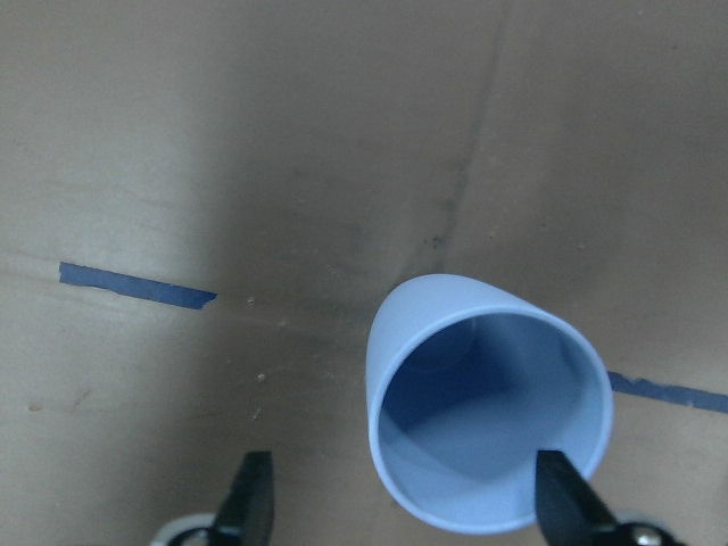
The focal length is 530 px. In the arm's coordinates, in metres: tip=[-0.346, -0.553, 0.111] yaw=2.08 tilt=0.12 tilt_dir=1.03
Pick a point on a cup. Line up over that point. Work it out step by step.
Cup: at (481, 381)
Going straight down, the gripper lands at: (378, 344)
Offset right in the picture ≈ 0.047 m
Offset up in the picture ≈ -0.012 m
Picture right, in the arm's axes = (cos(yaw), sin(yaw)) = (cos(2.08), sin(2.08)) = (-0.487, 0.873)
Picture up, in the arm's axes = (-sin(yaw), cos(yaw)) = (-0.873, -0.487)
Move = offset right × picture right + offset up × picture up = 0.047 × (-0.487, 0.873) + (-0.012) × (-0.873, -0.487) = (-0.012, 0.047) m
Target = tip + move = (-0.346, -0.553) + (-0.012, 0.047) = (-0.358, -0.506) m
Distance to move = √((-0.012)² + 0.047²) = 0.049 m
Already lined up (within 0.02 m)? 0.049 ≥ 0.02, so no
